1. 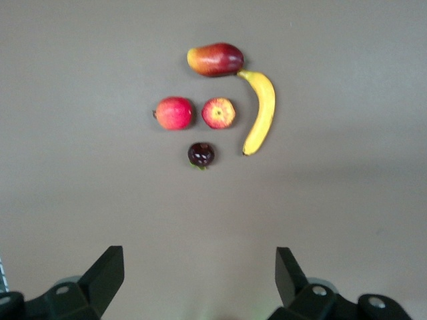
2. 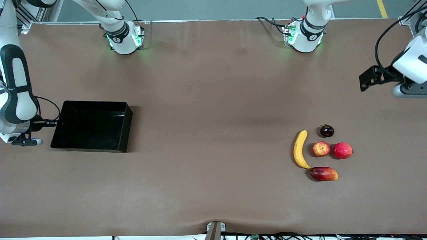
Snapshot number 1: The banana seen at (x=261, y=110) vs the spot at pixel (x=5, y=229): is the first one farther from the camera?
nope

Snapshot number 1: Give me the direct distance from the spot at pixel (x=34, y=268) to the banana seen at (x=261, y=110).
0.784m

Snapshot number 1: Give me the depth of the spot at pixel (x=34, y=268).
0.750m

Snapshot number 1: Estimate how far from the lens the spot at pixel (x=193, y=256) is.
0.691m

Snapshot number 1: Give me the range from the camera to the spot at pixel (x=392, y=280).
0.647m

